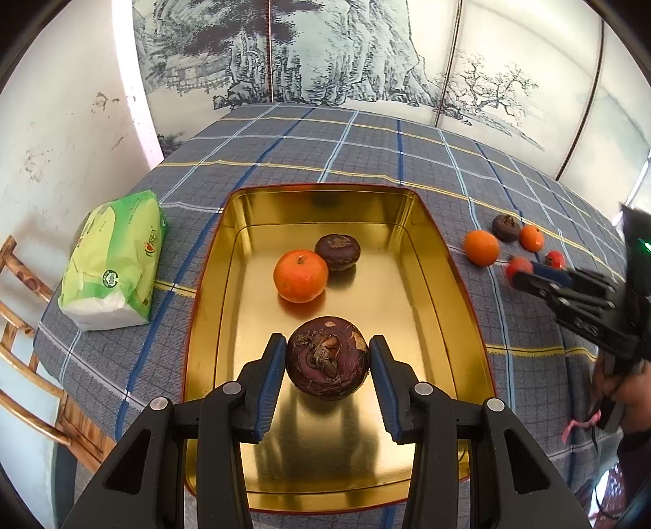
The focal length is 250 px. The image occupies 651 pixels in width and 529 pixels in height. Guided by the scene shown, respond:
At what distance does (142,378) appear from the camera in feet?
0.485

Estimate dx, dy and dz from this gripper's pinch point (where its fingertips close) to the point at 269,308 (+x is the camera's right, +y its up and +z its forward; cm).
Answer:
(-4.5, 0.9, 6.4)

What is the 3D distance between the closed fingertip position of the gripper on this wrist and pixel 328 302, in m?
0.072

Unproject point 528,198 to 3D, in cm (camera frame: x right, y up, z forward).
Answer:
(39.1, 15.0, 34.9)

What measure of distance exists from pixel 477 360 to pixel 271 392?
12.9cm

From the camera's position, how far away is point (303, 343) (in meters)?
0.111

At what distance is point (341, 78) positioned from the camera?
0.530 meters

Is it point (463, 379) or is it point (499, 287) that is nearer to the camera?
point (463, 379)

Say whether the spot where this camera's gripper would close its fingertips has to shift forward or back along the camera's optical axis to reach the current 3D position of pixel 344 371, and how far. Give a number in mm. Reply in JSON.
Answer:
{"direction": "back", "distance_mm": 28}

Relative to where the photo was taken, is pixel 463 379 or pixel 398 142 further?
pixel 398 142

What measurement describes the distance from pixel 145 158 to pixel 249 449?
3.630 feet

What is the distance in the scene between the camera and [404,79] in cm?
50.5

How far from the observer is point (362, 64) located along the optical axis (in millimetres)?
485

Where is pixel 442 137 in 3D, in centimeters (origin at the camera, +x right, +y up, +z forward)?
(26.3, 31.2, 45.8)

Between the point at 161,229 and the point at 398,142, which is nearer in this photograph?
the point at 161,229

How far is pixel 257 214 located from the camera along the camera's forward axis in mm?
231

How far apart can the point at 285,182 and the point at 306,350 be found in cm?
25.0

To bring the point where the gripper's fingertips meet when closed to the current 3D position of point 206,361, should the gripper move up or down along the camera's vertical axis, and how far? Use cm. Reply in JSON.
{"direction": "down", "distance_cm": 2.2}

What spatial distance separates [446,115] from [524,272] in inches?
24.54

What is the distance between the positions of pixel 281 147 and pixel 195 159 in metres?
0.148

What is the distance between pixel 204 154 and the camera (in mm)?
355

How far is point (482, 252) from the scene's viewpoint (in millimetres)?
215

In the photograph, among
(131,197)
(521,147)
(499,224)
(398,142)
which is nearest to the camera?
(131,197)

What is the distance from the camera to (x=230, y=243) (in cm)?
21.0

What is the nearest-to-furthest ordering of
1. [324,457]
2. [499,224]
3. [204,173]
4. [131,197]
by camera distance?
[324,457] → [131,197] → [499,224] → [204,173]

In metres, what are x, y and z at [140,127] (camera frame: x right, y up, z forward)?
(-0.725, 0.576, 0.640)

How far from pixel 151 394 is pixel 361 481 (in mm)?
164
